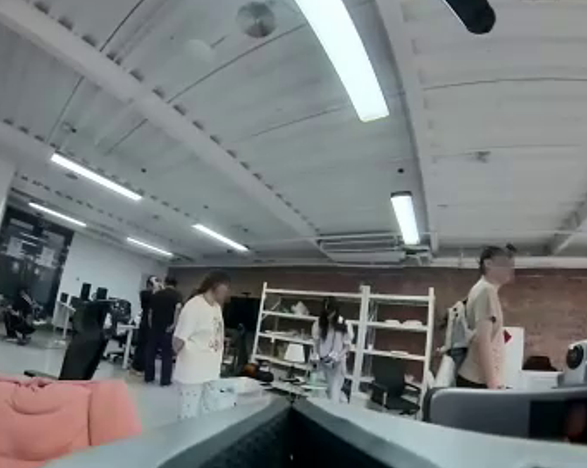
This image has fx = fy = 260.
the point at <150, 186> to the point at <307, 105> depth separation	1.61 metres
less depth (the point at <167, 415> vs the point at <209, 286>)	The point at <209, 286>
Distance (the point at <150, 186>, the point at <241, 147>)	1.93 metres
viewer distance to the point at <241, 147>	2.71 metres
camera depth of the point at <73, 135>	2.52 metres
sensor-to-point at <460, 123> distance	1.90 metres
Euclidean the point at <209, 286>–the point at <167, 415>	1.93 metres
